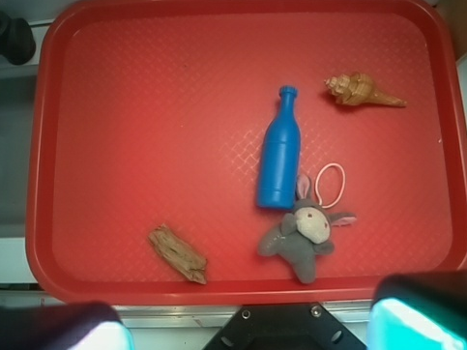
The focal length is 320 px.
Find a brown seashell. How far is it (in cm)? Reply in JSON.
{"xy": [362, 91], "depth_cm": 27.9}
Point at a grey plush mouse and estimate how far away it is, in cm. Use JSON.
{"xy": [304, 231], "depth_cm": 25.2}
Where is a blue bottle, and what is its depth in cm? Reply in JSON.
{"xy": [279, 151], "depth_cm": 26.8}
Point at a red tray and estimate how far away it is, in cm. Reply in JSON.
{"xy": [43, 151], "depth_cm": 27.9}
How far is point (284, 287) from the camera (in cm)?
27.2
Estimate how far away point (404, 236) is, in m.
0.290
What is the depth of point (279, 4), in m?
0.307
